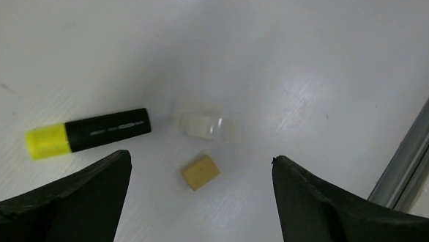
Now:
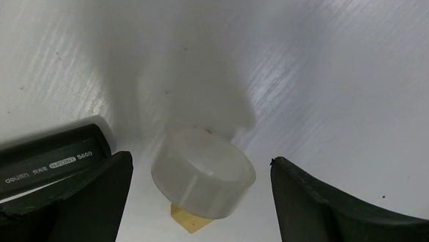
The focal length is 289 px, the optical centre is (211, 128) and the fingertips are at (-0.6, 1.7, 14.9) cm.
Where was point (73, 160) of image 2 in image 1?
[132, 125]
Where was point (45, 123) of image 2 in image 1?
[116, 107]
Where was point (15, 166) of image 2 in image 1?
[98, 125]
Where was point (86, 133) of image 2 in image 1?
[140, 112]
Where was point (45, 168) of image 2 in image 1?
[115, 128]
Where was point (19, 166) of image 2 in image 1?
[100, 125]
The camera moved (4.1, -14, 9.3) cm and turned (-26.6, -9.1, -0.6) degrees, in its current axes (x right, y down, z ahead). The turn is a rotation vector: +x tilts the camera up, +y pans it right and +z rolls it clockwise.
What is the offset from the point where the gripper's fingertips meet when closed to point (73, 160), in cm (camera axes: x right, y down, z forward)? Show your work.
In image 1: (132, 125)
Lens distortion: small
Without the rotation = (132, 125) rotated by (26.6, 9.1, 0.6) degrees = (175, -19)
Parallax in y = -19 - 160 = -179 px
Pixels from centre = -19 - 128 = -147 px
Depth = (focal length × move down - pixels from centre × move ahead) / parallax = (289 × (-14) - (-147) × 9.3) / (-179) = (-4046 - (-1367.1)) / (-179) = -2678.9 / (-179) = 15.0 cm
Right of the camera = (x - centre x) × depth / focal length = (73 - 211) × 15.0 / 289 = -7.2 cm
Down from the camera = (y - centre y) × depth / focal length = (160 - 128) × 15.0 / 289 = 1.7 cm
From the fingertips = (right, down, depth) - fingertips = (-7.2, 1.7, 15.0) - (-0.6, 1.7, 14.9) = (-6.6, 0.0, 0.1) cm
Between the fingers? no
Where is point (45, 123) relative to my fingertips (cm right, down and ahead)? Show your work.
In image 1: (116, 107)
Lens distortion: small
Without the rotation = (116, 107) rotated by (26.6, 9.1, 0.6) degrees = (156, -41)
Parallax in y = -41 - 123 = -164 px
Pixels from centre = -41 - 128 = -169 px
Depth = (focal length × move down - pixels from centre × move ahead) / parallax = (289 × (-14) - (-169) × 9.3) / (-164) = (-4046 - (-1571.7)) / (-164) = -2474.3 / (-164) = 15.1 cm
Right of the camera = (x - centre x) × depth / focal length = (45 - 211) × 15.1 / 289 = -8.7 cm
Down from the camera = (y - centre y) × depth / focal length = (123 - 128) × 15.1 / 289 = -0.3 cm
From the fingertips = (right, down, depth) - fingertips = (-8.7, -0.3, 15.1) - (-0.6, 1.7, 14.9) = (-8.1, -2.0, 0.2) cm
Between the fingers? no
